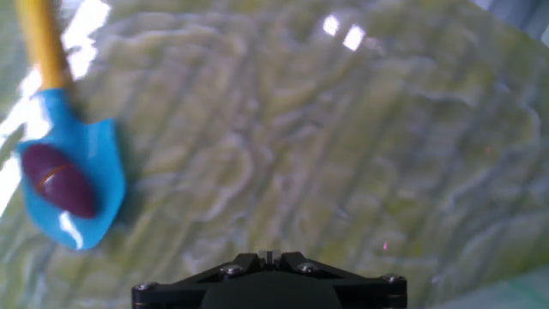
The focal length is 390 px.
Euclidean distance the surface at 207,91 to the surface at 122,65 - 8.7 centimetres.
the surface at 527,146 z-depth - 40.1 centimetres.
camera-to-surface at 122,65 distance - 38.7 centimetres.
the surface at 233,32 depth from viewpoint - 38.9 centimetres.
